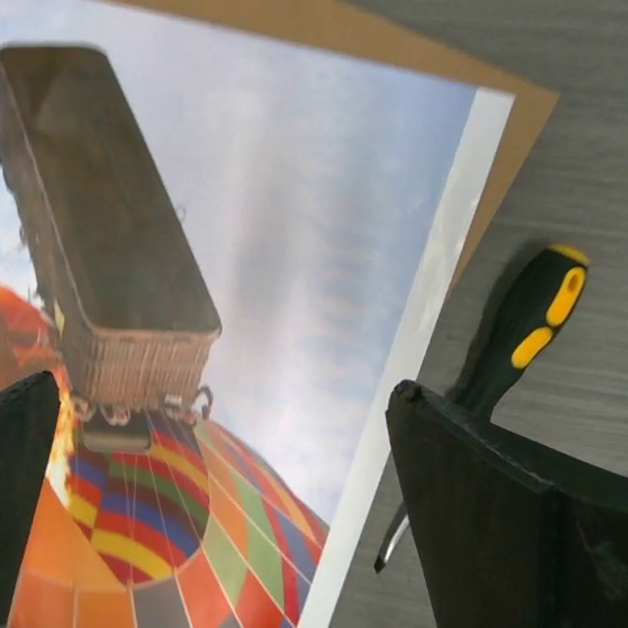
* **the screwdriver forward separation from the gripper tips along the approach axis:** 10.3cm.
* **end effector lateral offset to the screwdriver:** Right by 15.6cm.
